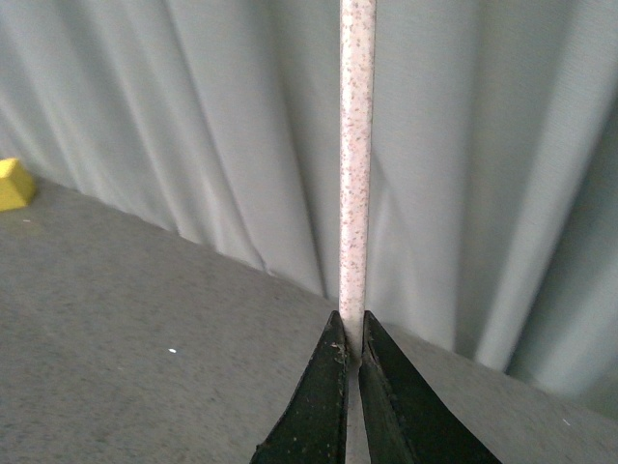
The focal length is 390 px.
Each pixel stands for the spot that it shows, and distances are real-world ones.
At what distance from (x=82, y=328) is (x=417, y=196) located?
40.1 centimetres

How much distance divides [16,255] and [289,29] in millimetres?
515

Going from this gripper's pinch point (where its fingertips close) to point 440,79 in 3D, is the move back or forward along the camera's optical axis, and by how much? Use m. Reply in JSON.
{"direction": "forward", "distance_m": 0.114}

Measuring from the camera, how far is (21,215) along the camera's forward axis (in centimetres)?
62.8

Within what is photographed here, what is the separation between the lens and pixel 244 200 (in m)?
0.382

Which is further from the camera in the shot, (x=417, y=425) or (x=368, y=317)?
(x=368, y=317)

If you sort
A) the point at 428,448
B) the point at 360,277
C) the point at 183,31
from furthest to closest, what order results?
1. the point at 183,31
2. the point at 360,277
3. the point at 428,448

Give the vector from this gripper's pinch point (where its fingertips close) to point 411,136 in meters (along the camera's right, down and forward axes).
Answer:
(0.056, -0.085, 0.141)

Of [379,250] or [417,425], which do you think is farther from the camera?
[379,250]

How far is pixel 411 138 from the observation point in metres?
0.242

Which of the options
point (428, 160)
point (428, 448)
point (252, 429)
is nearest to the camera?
point (428, 448)

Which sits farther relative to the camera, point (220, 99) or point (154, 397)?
point (154, 397)

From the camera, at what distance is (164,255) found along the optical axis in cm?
52.4

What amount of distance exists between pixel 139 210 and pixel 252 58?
373 millimetres

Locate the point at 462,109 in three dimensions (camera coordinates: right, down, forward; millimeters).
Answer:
(92, -76, 230)

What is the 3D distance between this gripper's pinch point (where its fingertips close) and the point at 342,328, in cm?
1.0

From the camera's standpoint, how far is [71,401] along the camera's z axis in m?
0.371

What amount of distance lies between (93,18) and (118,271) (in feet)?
0.967

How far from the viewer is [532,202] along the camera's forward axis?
0.834 feet

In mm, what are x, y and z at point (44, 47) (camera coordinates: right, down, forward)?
(-301, -215, 433)

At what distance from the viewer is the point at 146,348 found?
414 mm

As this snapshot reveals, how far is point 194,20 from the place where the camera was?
280 millimetres

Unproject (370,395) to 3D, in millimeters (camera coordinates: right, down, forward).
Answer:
(12, 32, 78)

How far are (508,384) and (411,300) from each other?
0.115m

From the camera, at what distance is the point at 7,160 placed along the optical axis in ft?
2.062

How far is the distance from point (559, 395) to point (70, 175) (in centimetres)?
74.4

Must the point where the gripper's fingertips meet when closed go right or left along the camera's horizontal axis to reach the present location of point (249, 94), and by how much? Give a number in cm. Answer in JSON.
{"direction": "left", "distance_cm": 5.5}
